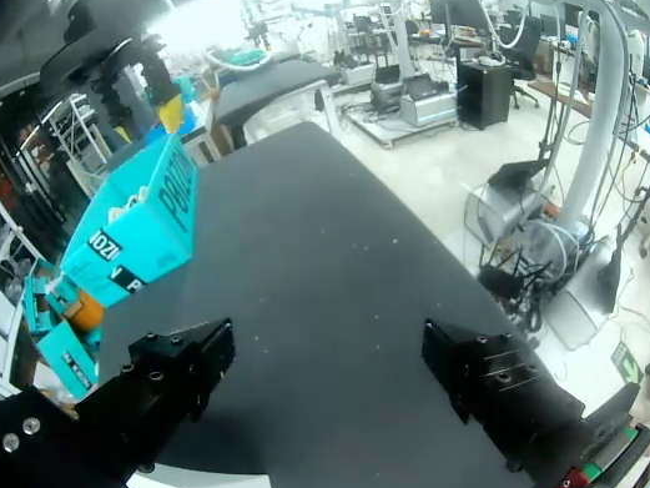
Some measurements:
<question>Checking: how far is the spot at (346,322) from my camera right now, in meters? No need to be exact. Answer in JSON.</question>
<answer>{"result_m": 0.32}</answer>
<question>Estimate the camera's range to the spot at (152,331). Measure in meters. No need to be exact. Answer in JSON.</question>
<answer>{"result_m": 0.38}</answer>
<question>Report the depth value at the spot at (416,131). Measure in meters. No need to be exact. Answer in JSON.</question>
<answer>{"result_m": 1.80}</answer>
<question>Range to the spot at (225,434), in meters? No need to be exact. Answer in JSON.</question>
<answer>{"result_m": 0.25}</answer>
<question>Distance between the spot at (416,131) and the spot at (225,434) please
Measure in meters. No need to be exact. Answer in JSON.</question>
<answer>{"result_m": 2.07}</answer>
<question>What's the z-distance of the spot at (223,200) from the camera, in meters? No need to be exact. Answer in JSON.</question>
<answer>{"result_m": 0.57}</answer>
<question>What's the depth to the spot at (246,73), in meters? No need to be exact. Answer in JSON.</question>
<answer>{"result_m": 1.82}</answer>
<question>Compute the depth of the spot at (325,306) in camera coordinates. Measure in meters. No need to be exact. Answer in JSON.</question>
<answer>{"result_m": 0.34}</answer>
